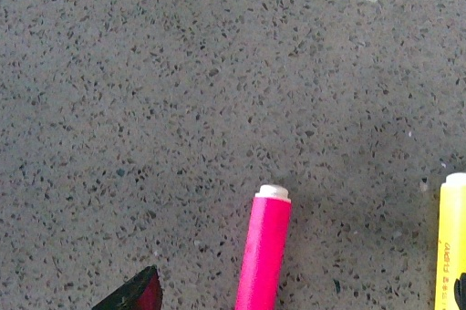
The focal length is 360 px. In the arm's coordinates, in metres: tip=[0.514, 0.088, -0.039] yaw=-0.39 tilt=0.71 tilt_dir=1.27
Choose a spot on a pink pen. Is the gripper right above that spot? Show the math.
Pink pen: at (271, 204)
Spot straight below the gripper: (300, 274)
Error right in the picture: about -0.011 m
Error up in the picture: about 0.027 m
Picture right, in the arm's axes = (cos(yaw), sin(yaw)) = (cos(-0.39), sin(-0.39)) = (0.925, -0.380)
Picture up, in the arm's axes = (-sin(yaw), cos(yaw)) = (0.380, 0.925)
Move = error right * picture right + error up * picture up = -0.011 * (0.925, -0.380) + 0.027 * (0.380, 0.925) = (0.000, 0.029) m
Target = tip + move = (0.514, 0.088) + (0.000, 0.029) = (0.514, 0.117) m
Distance to move = sqrt(0.000^2 + 0.029^2) = 0.029 m
Lined up (within 0.02 m)? 0.029 >= 0.02, so no
